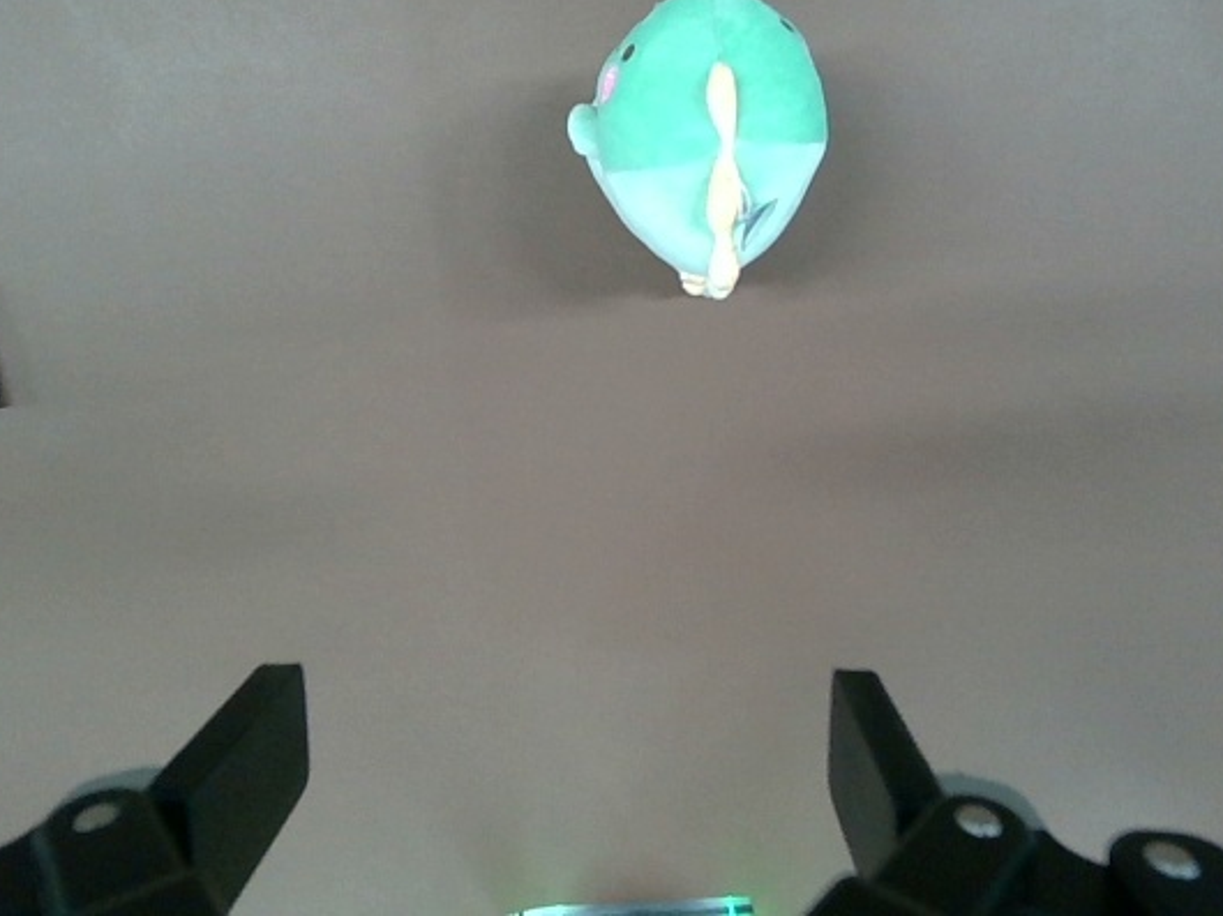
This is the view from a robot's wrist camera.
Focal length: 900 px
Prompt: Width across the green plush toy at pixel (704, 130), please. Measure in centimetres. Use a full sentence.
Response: The estimated width of the green plush toy at pixel (704, 130) is 11.0 centimetres.

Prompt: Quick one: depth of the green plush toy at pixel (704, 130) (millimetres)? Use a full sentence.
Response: From the viewpoint of this photo, the green plush toy at pixel (704, 130) is 366 millimetres away.

